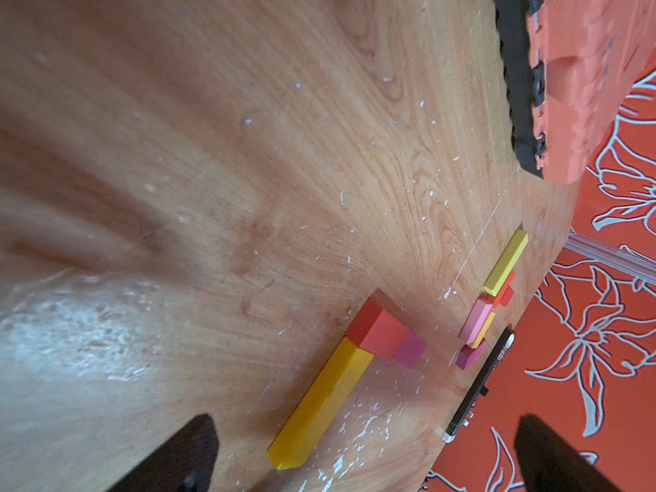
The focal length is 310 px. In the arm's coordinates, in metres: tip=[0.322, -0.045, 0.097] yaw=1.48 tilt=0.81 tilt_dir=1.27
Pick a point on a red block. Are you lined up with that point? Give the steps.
Red block: pixel (378, 329)
Going straight down, the gripper lands at: (240, 300)
Error right in the picture ≈ 0.080 m
Error up in the picture ≈ -0.070 m
Picture right, in the arm's axes = (cos(yaw), sin(yaw)) = (cos(1.48), sin(1.48)) = (0.091, 0.996)
Picture up, in the arm's axes = (-sin(yaw), cos(yaw)) = (-0.996, 0.091)
Move = error right × picture right + error up × picture up = 0.080 × (0.091, 0.996) + (-0.070) × (-0.996, 0.091) = (0.077, 0.073) m
Target = tip + move = (0.322, -0.045) + (0.077, 0.073) = (0.399, 0.028) m
Distance to move = √(0.077² + 0.073²) = 0.106 m
Lined up (within 0.02 m)? 0.106 ≥ 0.02, so no
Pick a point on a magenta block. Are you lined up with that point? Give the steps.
Magenta block: pixel (410, 350)
Going straight down, the gripper lands at: (240, 300)
Error right in the picture ≈ 0.123 m
Error up in the picture ≈ -0.130 m
Picture right, in the arm's axes = (cos(yaw), sin(yaw)) = (cos(1.48), sin(1.48)) = (0.091, 0.996)
Picture up, in the arm's axes = (-sin(yaw), cos(yaw)) = (-0.996, 0.091)
Move = error right × picture right + error up × picture up = 0.123 × (0.091, 0.996) + (-0.130) × (-0.996, 0.091) = (0.141, 0.111) m
Target = tip + move = (0.322, -0.045) + (0.141, 0.111) = (0.463, 0.066) m
Distance to move = √(0.141² + 0.111²) = 0.179 m
Lined up (within 0.02 m)? 0.179 ≥ 0.02, so no
